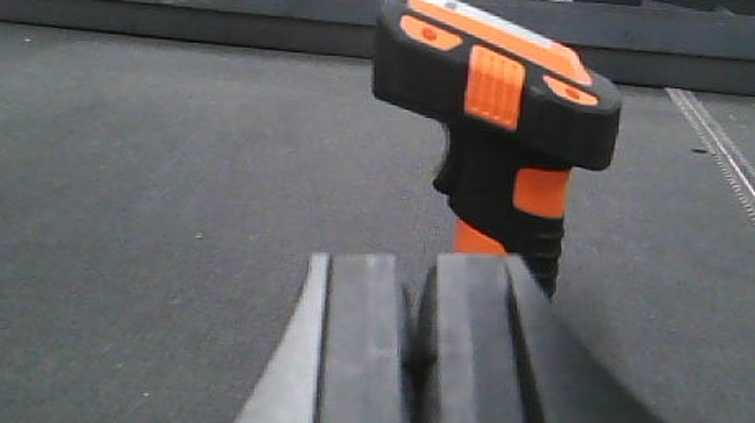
gripper pushed 26 centimetres where it points... still short of the scanner gun at column 491, row 112?
a. Yes b. No
b
How far do the fingertips need to slide left or right to match up with the scanner gun at column 491, row 112?
a. right 3.0 centimetres b. left 3.0 centimetres
a
